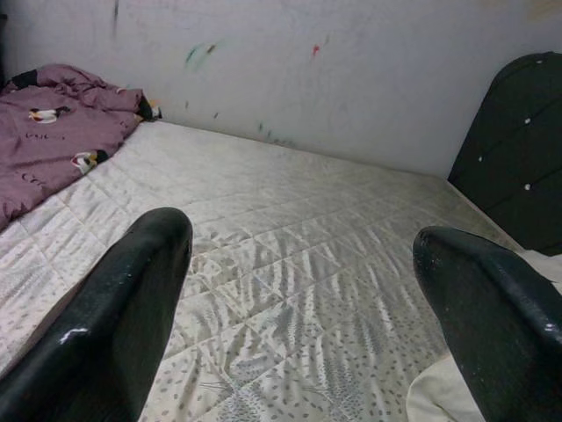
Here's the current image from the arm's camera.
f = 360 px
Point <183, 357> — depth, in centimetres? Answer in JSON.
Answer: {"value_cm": 49.7}
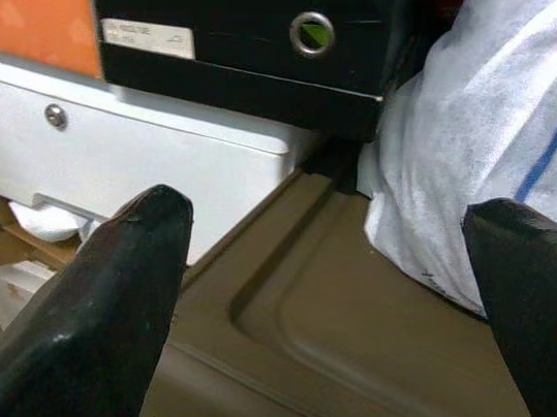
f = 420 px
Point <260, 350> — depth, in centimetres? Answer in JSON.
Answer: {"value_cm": 16.5}
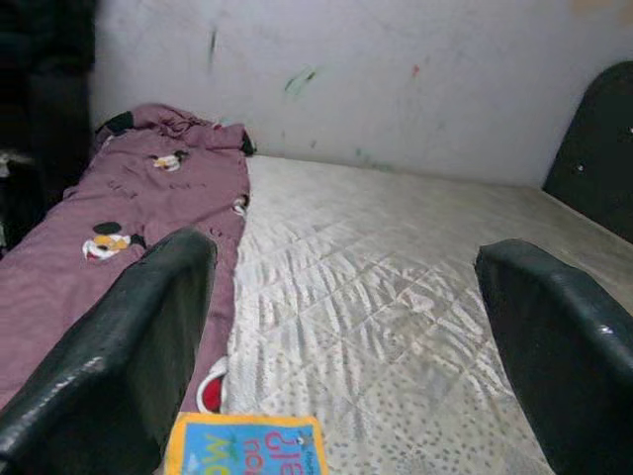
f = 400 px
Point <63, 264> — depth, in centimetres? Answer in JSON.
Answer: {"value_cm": 70.6}
